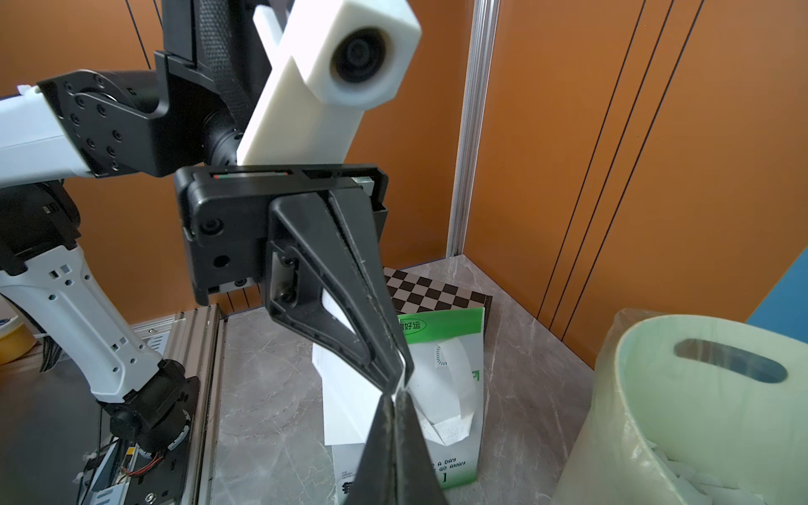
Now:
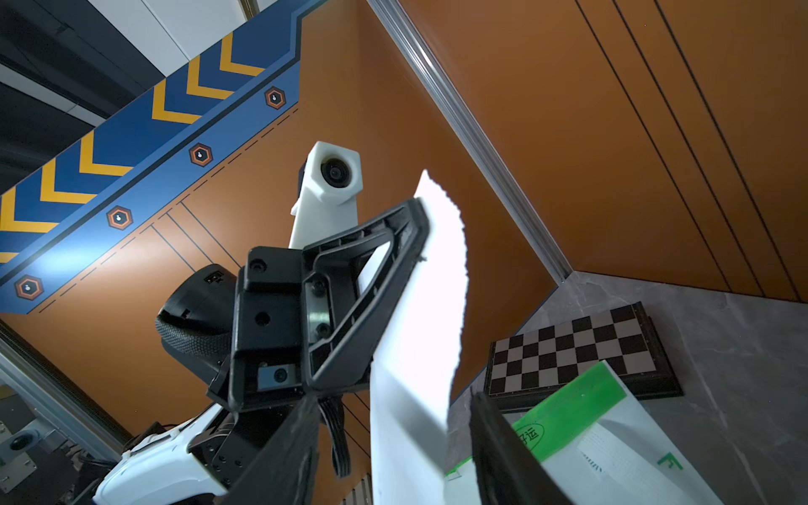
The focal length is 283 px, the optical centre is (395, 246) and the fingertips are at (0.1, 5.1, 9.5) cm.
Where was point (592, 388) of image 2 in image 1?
[466, 318]
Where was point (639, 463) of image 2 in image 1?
[467, 367]
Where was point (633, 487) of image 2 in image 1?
[456, 377]
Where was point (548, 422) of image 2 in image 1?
[430, 324]
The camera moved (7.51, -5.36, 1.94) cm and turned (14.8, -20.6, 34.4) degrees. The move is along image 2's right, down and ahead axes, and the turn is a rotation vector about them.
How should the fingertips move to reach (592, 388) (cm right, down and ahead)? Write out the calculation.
Same point in image 1: (466, 318)
Lens distortion: small, but non-square pixels can throw off triangulation
Estimated depth ≈ 23.7 cm
Right of the camera ≈ 16.5 cm
Down from the camera ≈ 11.1 cm
From the fingertips = (right, down, depth) - fingertips = (16.5, 11.1, 23.7) - (0.1, 5.1, 9.5) = (16.4, 6.0, 14.2) cm
Between the fingers? no
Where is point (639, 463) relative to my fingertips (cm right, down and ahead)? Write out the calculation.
Same point in image 1: (467, 367)
Lens distortion: small
Corrected for the turn = (467, 367) rotated by (-14.8, 20.6, -34.4) degrees = (724, 377)
Parallax in y = 377 - 463 = -86 px
Pixels from centre = 377 - 246 = 131 px
Depth = (focal length * move down - pixels from centre * move ahead) / parallax = (283 * (-5.36) - 131 * 1.94) / (-86) = (-1516.88 - 254.14) / (-86) = -1771.02 / (-86) = 20.6 cm
Right of the camera ≈ 17.8 cm
Down from the camera ≈ 14.7 cm
From the fingertips = (right, down, depth) - fingertips = (17.8, 14.7, 20.6) - (0.1, 5.1, 9.5) = (17.7, 9.6, 11.1) cm
Between the fingers? no
